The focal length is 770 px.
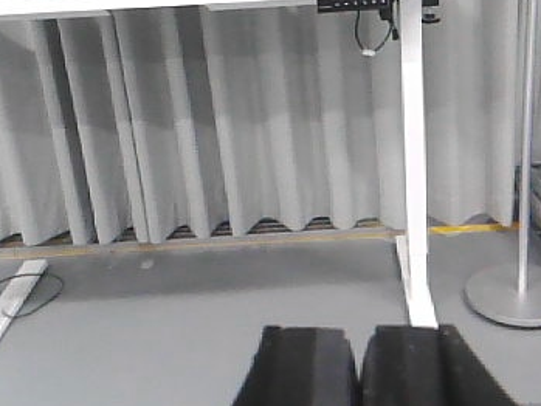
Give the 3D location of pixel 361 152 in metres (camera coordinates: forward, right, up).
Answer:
(2.184, 0.260, 0.144)

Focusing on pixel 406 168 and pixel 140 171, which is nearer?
pixel 406 168

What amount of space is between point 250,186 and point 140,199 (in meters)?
0.308

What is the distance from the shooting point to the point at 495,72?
6.672 feet

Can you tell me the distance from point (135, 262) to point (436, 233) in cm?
86.6

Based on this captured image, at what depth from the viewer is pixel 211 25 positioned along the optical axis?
2031mm

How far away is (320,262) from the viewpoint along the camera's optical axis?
84.17 inches

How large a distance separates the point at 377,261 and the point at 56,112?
0.955 m

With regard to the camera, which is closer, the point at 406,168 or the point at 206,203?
the point at 406,168

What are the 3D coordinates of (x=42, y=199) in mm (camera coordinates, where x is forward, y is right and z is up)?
(2318, -650, 13)

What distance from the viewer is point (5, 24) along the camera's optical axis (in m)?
2.083

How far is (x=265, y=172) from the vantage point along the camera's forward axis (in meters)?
2.239

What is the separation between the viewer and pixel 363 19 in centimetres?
199.9

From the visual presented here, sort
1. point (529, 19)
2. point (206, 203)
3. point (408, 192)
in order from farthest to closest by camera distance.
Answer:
1. point (206, 203)
2. point (408, 192)
3. point (529, 19)

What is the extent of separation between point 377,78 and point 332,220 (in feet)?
1.480

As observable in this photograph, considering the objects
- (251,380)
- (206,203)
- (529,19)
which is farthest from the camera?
(206,203)

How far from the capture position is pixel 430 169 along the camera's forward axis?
2203mm

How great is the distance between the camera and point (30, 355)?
1871 mm

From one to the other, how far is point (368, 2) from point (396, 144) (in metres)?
0.861

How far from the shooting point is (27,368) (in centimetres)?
182.6

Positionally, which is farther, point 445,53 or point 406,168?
point 445,53

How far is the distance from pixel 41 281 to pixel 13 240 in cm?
28.0

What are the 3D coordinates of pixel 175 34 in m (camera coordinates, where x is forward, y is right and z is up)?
(2.050, -0.246, 0.442)
